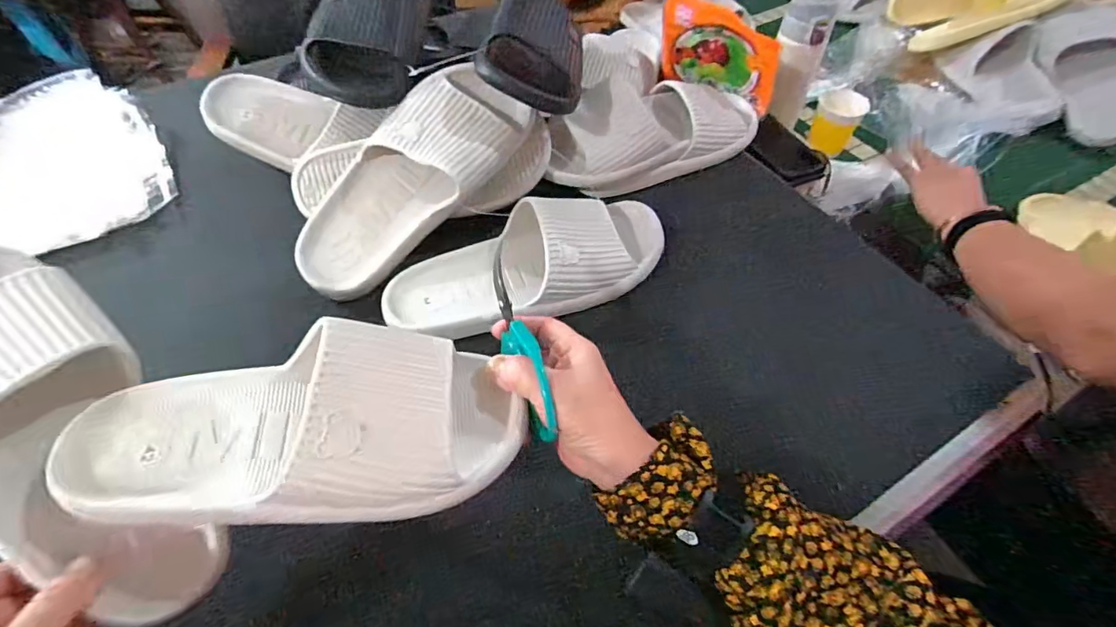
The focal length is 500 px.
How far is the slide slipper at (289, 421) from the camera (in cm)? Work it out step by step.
Opposite edges: (57, 436), (526, 424)
Actual size parallel to the image plane ≈ 28.3 cm
Apparent size = √((526 - 57)² + (436 - 424)²) = 469 px
Distance from the camera = focal length · actual size / apparent size = 500 · 28.3 / 469 = 30.2 cm
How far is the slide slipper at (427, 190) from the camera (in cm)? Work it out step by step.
Opposite edges: (305, 281), (498, 90)
Actual size parallel to the image plane ≈ 27.5 cm
Apparent size = √((498 - 305)² + (281 - 90)²) = 272 px
Distance from the camera = focal length · actual size / apparent size = 500 · 27.5 / 272 = 50.6 cm
